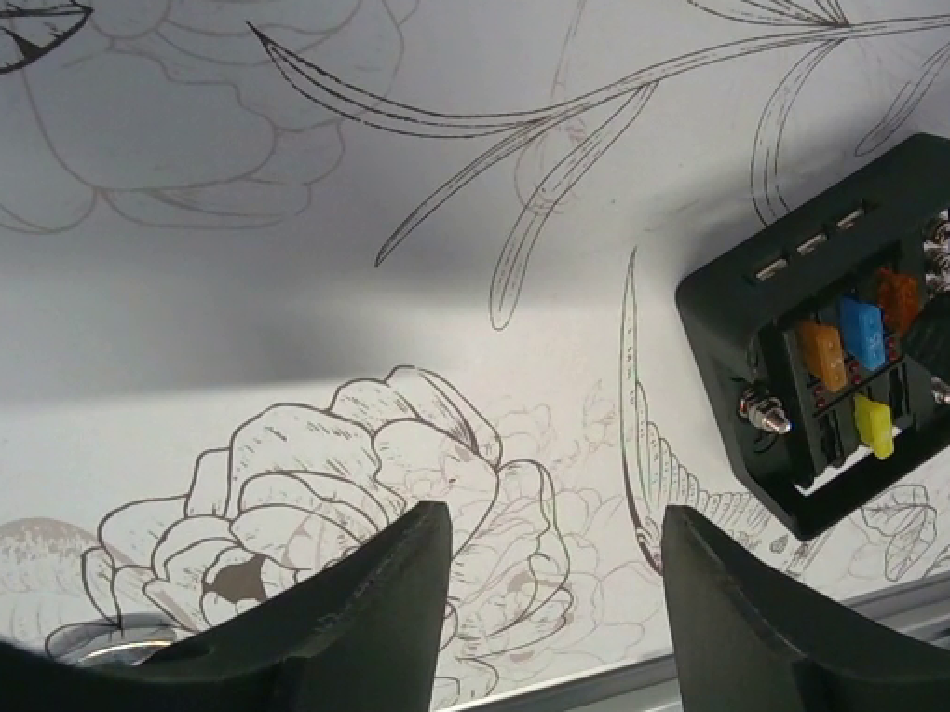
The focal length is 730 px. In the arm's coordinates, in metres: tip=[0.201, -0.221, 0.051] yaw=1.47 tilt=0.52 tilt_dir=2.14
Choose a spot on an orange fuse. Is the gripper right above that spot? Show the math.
Orange fuse: pixel (818, 338)
Spot straight below the gripper: (461, 408)
Offset right in the picture ≈ 0.086 m
Offset up in the picture ≈ 0.016 m
Picture right, in the arm's axes = (cos(yaw), sin(yaw)) = (cos(1.47), sin(1.47)) = (0.101, 0.995)
Picture up, in the arm's axes = (-sin(yaw), cos(yaw)) = (-0.995, 0.101)
Move = offset right · picture right + offset up · picture up = 0.086 · (0.101, 0.995) + 0.016 · (-0.995, 0.101) = (-0.007, 0.087) m
Goal = tip + move = (0.201, -0.221) + (-0.007, 0.087) = (0.194, -0.134) m
Length of the move = √((-0.007)² + 0.087²) = 0.087 m
Lined up (within 0.02 m)? 0.087 ≥ 0.02, so no
